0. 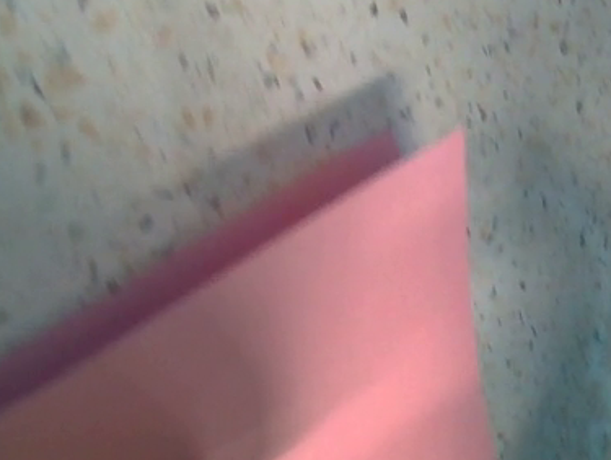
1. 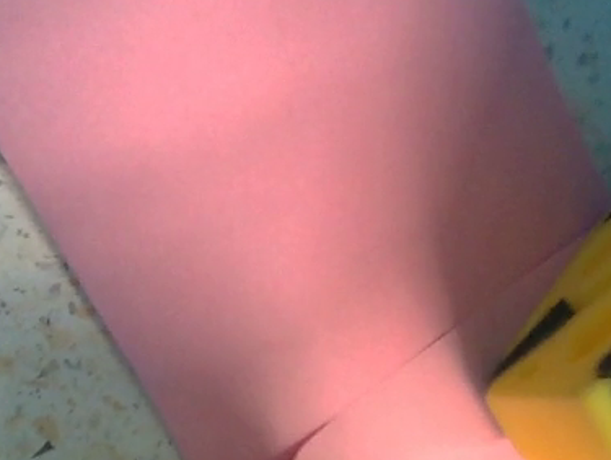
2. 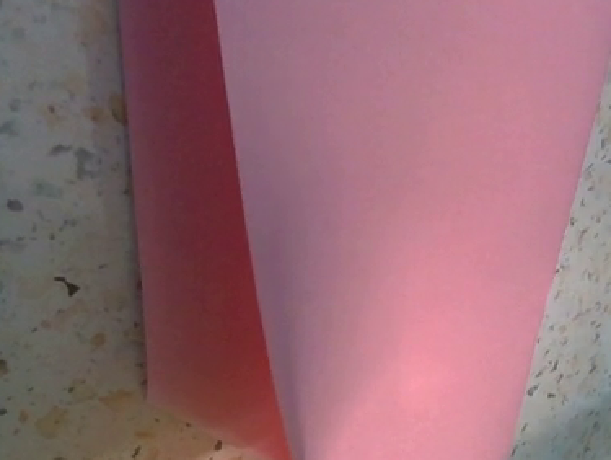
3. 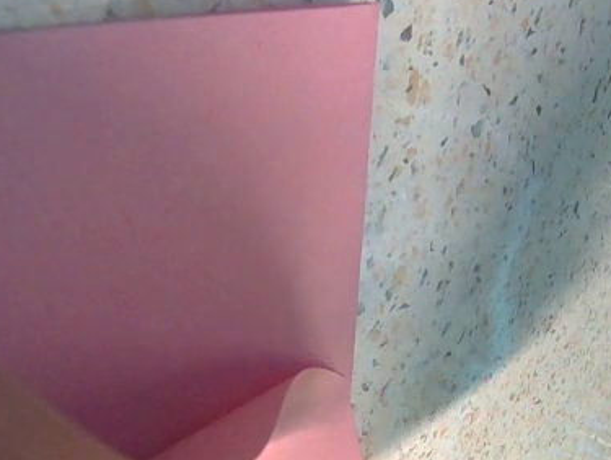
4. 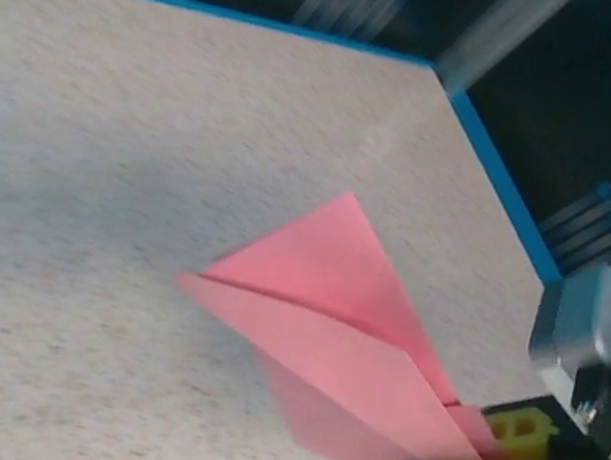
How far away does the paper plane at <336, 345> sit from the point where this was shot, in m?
0.245
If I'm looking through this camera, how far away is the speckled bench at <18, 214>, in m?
0.400
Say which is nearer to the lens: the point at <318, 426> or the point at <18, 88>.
point at <318, 426>
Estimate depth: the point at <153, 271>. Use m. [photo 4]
0.438
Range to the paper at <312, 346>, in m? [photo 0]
0.111
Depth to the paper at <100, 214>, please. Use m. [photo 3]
0.066
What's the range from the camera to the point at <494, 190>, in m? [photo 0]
0.149
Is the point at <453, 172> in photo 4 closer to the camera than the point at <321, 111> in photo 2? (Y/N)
N
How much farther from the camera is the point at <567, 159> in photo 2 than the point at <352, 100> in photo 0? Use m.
0.021
